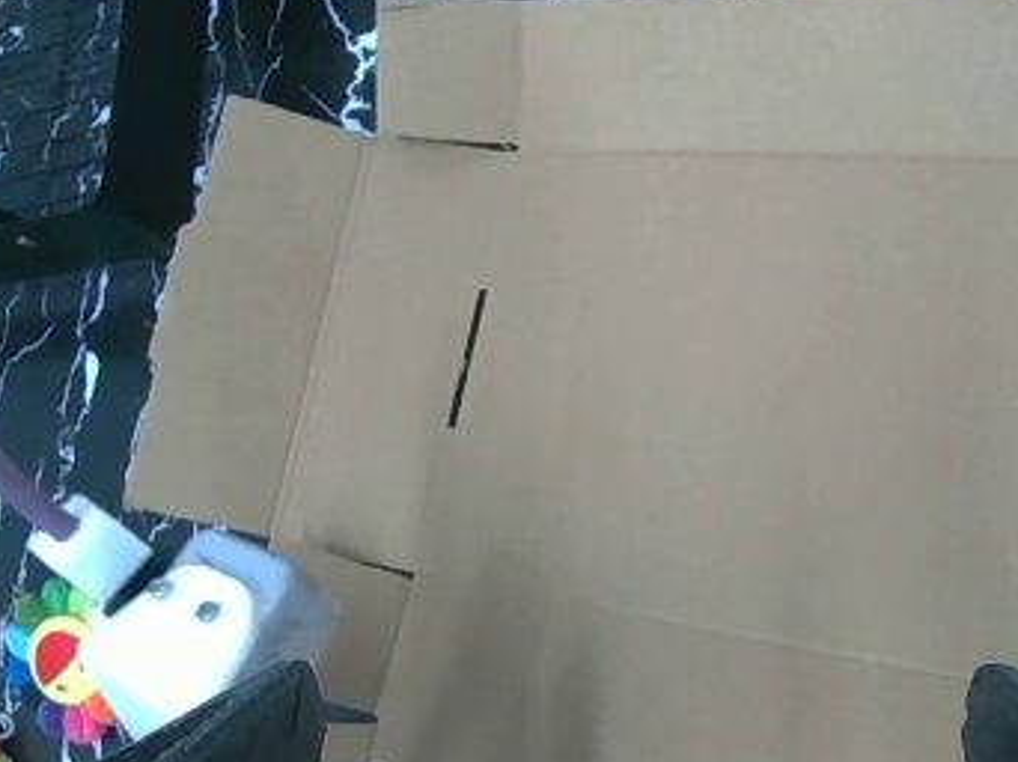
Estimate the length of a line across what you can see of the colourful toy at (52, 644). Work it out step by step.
Real size ≈ 6.9 cm
Edges: (42, 590), (70, 742)
Size in the image = √((70 - 42)² + (742 - 590)²) = 155 px
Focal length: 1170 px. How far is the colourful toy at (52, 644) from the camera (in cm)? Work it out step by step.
Depth = focal length × real size / size in the image = 1170 × 6.9 / 155 = 52.1 cm
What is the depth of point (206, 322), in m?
0.49
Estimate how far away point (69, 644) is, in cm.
50.4
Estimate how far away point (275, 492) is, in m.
0.49
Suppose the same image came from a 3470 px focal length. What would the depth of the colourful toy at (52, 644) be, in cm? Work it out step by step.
Depth = focal length × real size / size in the image = 3470 × 6.9 / 155 = 154.5 cm
